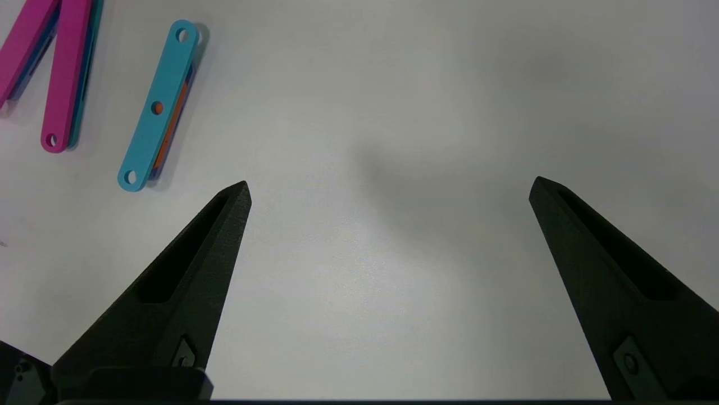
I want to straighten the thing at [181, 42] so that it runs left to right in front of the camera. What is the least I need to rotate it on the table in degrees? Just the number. 67
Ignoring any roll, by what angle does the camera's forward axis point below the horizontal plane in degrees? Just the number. 79
